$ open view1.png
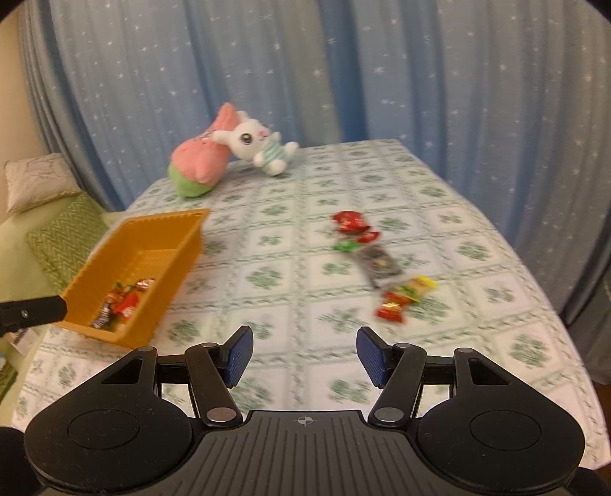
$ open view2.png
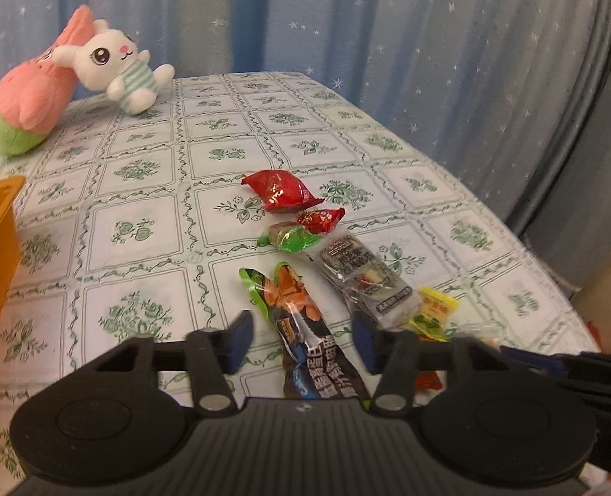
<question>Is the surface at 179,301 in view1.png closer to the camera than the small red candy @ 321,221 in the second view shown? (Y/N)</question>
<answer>N.</answer>
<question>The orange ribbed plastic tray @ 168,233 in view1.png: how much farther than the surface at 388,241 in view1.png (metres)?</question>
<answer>Approx. 0.065 m.</answer>
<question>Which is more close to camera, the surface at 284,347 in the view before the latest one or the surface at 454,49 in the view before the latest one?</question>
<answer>The surface at 284,347 in the view before the latest one.</answer>
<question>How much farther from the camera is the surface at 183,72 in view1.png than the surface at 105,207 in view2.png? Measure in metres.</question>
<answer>0.560 m.</answer>
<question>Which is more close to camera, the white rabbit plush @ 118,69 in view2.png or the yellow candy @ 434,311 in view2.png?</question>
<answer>The yellow candy.</answer>
